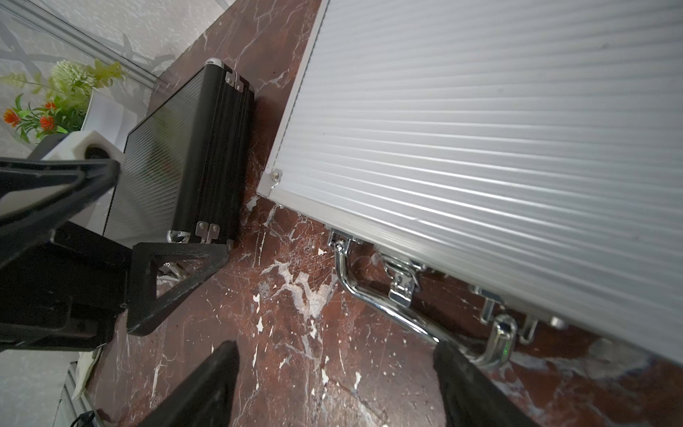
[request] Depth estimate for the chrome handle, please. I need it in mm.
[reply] Roughly 111 mm from the viewpoint.
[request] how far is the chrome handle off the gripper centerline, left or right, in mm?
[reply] It's 75 mm right.
